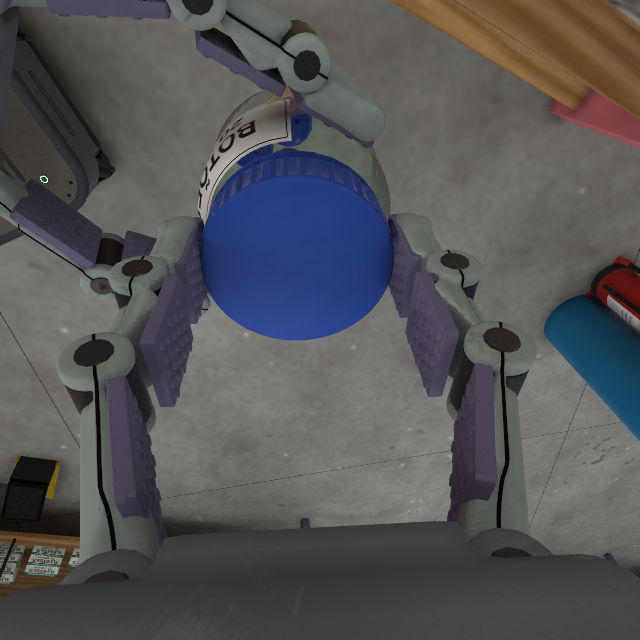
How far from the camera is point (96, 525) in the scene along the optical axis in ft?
0.232

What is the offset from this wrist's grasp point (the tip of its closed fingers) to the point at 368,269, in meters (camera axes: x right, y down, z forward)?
(0.022, -0.001, 0.003)

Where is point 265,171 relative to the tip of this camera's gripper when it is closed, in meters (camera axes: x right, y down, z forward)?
(-0.009, -0.026, -0.013)

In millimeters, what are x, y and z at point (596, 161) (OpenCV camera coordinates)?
(891, -511, 1442)

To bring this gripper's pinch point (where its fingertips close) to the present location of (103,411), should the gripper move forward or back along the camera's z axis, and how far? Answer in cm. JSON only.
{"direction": "back", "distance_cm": 5.7}

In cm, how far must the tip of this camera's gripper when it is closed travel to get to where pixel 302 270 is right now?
0.2

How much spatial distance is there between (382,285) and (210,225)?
2.26 inches

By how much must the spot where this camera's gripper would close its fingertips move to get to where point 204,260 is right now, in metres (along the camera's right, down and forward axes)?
(-0.029, -0.003, -0.002)

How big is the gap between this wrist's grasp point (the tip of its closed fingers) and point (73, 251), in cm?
7.8

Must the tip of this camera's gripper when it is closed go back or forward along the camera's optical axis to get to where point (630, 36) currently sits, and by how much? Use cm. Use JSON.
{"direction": "forward", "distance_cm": 63.3}

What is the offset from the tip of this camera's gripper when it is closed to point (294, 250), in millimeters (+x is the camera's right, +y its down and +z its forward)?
(-1, -6, -3)

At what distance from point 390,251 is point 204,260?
5.7cm

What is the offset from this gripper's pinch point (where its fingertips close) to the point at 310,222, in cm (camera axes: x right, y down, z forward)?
(0.4, -1.3, -0.8)

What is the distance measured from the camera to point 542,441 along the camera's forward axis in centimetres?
230.0

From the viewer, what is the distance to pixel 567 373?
2.022 meters

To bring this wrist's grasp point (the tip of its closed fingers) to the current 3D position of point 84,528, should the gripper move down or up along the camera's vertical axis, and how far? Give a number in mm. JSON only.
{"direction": "down", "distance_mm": 49}

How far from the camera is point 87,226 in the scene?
0.164 metres

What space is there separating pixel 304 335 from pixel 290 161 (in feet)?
0.193

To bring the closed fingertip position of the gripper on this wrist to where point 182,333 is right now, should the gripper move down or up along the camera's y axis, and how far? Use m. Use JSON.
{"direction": "down", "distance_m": 0.019}

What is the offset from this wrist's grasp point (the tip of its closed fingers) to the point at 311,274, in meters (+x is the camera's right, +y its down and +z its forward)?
(0.004, 0.001, 0.003)
